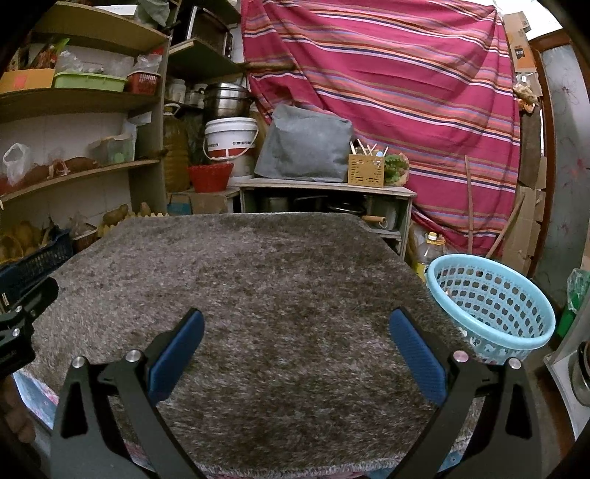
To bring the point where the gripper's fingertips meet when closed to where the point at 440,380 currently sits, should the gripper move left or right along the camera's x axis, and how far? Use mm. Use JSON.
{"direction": "right", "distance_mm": 48}

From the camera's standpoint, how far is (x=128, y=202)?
0.939 m

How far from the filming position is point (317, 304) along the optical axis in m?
0.257

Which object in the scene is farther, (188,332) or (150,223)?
(150,223)

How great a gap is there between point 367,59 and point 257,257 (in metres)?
1.280

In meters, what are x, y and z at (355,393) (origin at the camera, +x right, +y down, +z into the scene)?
(0.045, 0.115, 0.141)

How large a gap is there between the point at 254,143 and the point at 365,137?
619mm

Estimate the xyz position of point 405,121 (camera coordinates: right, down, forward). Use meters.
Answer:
(0.621, -0.686, 1.046)

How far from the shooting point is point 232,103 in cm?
103.4

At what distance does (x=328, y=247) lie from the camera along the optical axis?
41.5 cm

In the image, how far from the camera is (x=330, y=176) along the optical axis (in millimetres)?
965

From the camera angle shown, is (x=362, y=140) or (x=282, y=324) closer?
(x=282, y=324)

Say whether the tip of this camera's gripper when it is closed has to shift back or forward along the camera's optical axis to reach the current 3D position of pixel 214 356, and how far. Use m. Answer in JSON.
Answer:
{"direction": "forward", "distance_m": 0.049}

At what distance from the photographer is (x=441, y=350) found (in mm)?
67

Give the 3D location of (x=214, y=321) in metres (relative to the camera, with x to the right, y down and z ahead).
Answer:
(-0.089, 0.086, 0.225)

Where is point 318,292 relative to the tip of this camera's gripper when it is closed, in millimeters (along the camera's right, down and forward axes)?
(27, 27, 153)

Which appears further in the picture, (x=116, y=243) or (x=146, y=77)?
(x=146, y=77)

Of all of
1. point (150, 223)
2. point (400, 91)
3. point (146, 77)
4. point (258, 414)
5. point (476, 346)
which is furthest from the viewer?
point (400, 91)

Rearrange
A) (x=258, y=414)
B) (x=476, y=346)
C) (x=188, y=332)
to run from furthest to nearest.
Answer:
1. (x=476, y=346)
2. (x=258, y=414)
3. (x=188, y=332)

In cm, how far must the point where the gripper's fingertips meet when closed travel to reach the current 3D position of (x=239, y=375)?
9.3

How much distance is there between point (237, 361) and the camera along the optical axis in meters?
0.175

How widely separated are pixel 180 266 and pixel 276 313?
0.207 m

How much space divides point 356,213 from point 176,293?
0.818m

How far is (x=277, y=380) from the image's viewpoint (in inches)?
6.17

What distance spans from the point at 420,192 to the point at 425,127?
39.6 cm

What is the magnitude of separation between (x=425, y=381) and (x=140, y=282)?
0.371m

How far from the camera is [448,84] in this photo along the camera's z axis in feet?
2.871
